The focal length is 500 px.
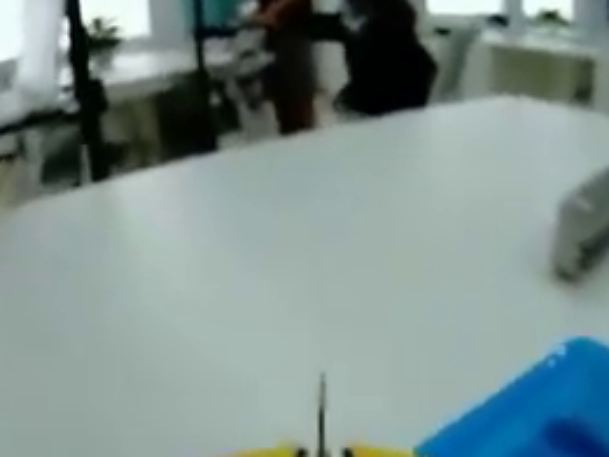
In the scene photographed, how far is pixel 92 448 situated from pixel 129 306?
0.145 m

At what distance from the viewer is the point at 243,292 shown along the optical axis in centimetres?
37.8

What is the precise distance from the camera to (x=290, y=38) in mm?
2285

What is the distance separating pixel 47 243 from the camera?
0.474 metres

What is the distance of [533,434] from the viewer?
0.715ft

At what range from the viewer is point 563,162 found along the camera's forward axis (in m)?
0.610

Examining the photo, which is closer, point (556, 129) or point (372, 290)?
point (372, 290)

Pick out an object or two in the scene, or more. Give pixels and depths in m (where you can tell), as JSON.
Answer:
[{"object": "tweezers", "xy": [323, 432]}, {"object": "small grey block", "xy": [591, 220], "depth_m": 0.328}]

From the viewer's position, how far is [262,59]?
2131mm

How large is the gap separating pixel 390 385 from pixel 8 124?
1.913 ft

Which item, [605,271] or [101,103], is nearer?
[605,271]

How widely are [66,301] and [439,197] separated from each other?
39.2cm

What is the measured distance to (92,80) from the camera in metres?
0.762

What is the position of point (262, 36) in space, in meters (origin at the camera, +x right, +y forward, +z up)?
(-0.209, 2.255, 0.932)

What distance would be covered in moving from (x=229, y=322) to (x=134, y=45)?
4082mm

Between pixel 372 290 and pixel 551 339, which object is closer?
pixel 551 339

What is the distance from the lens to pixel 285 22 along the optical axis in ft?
7.284

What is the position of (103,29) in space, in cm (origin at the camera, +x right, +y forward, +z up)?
(-121.8, 261.0, 118.2)
